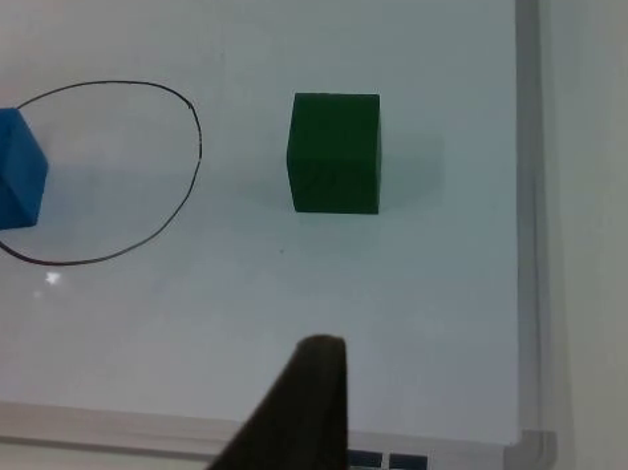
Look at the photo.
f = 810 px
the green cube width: 49 mm
